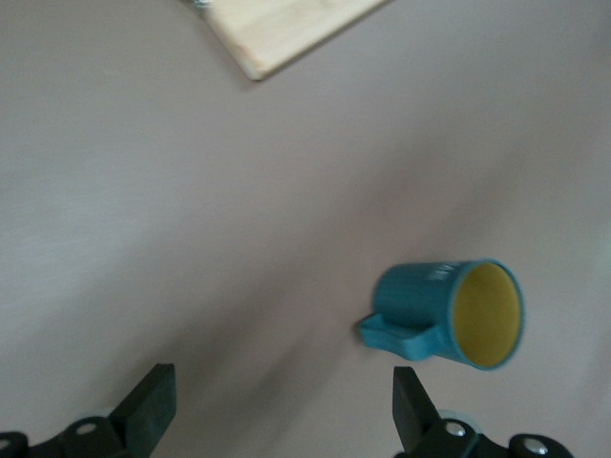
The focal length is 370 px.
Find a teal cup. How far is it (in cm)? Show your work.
Location: (416, 314)
Endpoints: (373, 299), (524, 319)
Span in pixels = sqrt((524 - 373)^2 + (319 - 299)^2) = 152 px
True span ≈ 12.1 cm
Distance = focal length * true span / span in pixels = 370 * 12.1 / 152 = 29.5 cm
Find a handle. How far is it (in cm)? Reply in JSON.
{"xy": [412, 343], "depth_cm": 26.5}
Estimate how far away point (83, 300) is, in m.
0.239
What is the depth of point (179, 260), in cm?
26.7
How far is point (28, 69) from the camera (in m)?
0.237
